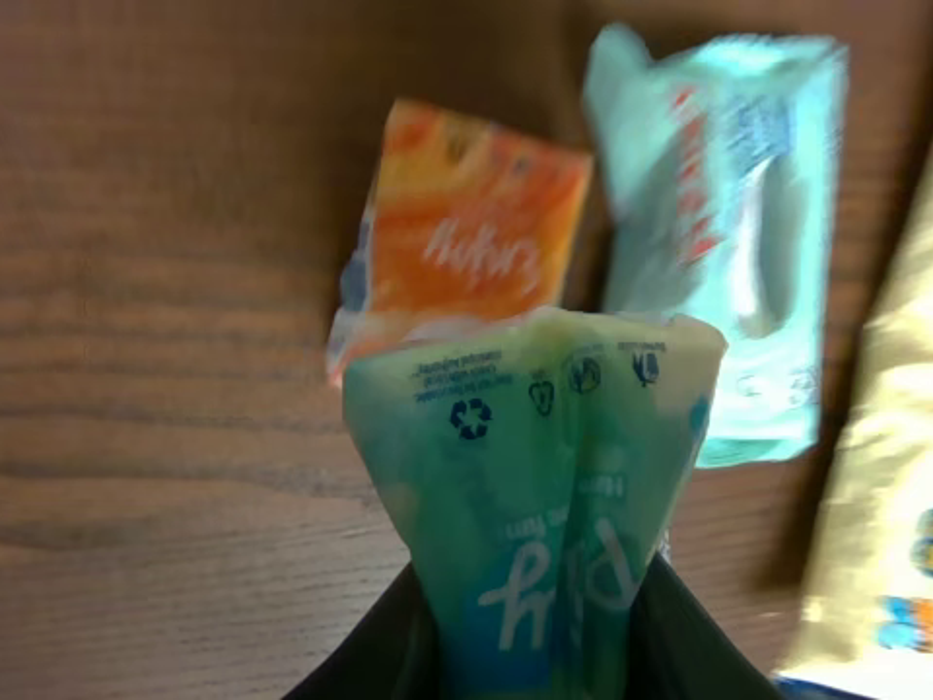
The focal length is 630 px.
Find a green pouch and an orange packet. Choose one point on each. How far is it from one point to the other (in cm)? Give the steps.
Green pouch: at (531, 467), depth ≈ 7.1 cm
Orange packet: at (469, 245), depth ≈ 15.2 cm
Gap across the image ≈ 4.1 cm
Depth gap = 15.2 − 7.1 = 8.1 cm
Distance = √(gap across the image² + depth gap²) = √(4.1² + 8.1²) = 9.1 cm
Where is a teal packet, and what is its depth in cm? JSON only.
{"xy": [735, 214], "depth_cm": 15.3}
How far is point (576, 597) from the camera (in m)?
0.072
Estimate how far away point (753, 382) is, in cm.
16.7
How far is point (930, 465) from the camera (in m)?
0.182
